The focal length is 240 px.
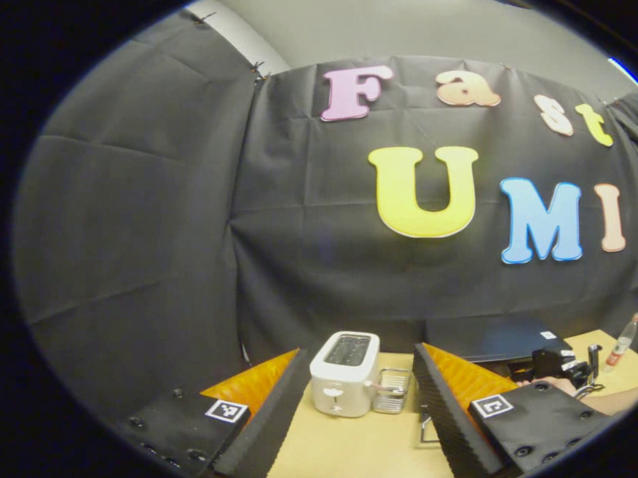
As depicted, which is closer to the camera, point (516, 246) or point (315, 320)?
point (516, 246)

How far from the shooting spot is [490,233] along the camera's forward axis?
55.6 centimetres

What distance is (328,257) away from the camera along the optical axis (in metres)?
0.737

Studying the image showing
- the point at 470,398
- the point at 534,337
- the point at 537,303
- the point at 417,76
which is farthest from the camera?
the point at 417,76

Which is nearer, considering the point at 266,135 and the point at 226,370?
the point at 226,370

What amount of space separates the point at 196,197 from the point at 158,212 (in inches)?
5.65

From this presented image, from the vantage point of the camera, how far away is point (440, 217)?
23.79 inches

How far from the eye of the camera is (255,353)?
0.821 m

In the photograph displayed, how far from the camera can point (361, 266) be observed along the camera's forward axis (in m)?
0.705

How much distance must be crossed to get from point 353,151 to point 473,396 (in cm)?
75.7

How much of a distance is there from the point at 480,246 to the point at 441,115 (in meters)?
0.514

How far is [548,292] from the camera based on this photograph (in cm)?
46.6

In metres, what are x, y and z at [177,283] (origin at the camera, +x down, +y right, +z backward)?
(0.133, -0.401, -0.554)

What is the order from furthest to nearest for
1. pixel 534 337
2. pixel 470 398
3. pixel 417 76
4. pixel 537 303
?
pixel 417 76, pixel 537 303, pixel 534 337, pixel 470 398

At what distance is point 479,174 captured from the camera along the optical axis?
1.847 feet

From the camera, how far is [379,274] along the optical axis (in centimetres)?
68.9

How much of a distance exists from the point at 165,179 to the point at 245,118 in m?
0.461

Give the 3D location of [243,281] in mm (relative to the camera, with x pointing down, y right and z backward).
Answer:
(168, -271, -783)

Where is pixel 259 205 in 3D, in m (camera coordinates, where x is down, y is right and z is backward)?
(-0.130, -0.207, -0.780)

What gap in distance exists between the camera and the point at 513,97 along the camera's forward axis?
47.4 cm

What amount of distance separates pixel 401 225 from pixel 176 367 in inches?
32.58

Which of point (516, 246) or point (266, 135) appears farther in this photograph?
point (266, 135)

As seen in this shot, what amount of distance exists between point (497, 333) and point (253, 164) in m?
0.949
